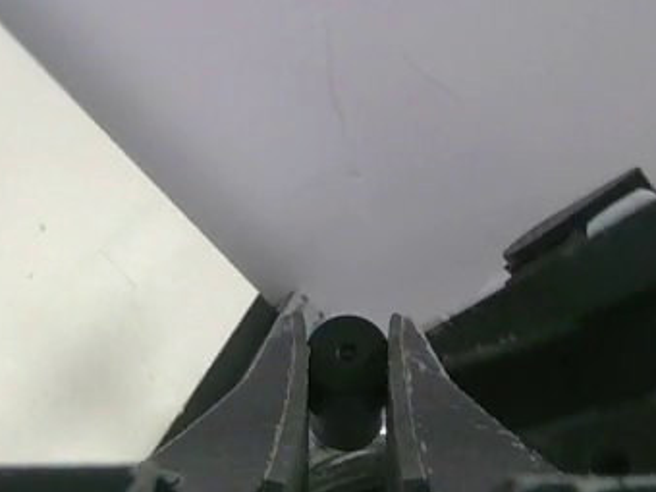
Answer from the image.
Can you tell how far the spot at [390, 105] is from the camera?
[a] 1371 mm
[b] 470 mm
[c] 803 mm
[c]
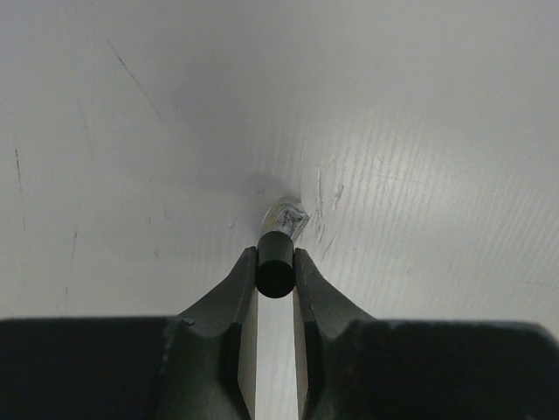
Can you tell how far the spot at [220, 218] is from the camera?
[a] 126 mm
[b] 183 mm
[b]
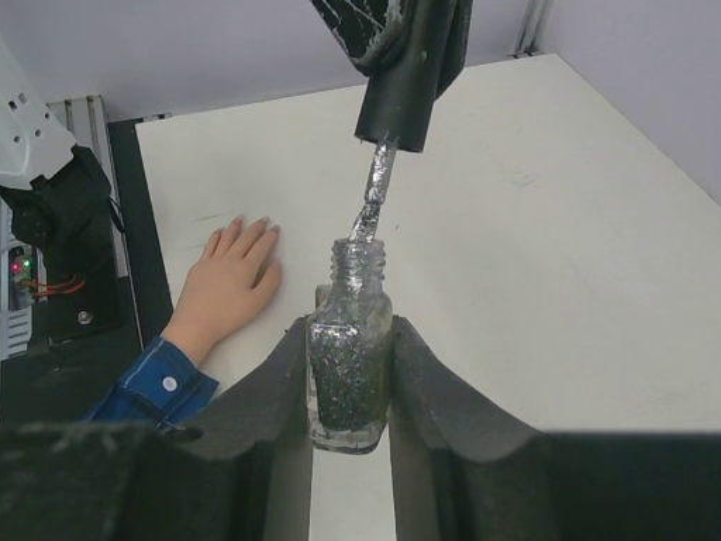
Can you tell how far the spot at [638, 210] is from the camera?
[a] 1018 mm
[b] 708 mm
[b]
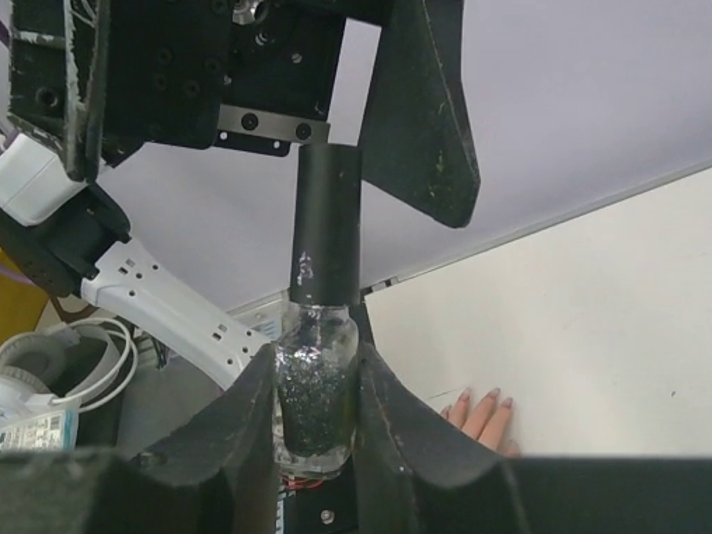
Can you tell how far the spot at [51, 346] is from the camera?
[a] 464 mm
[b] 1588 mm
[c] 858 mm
[c]
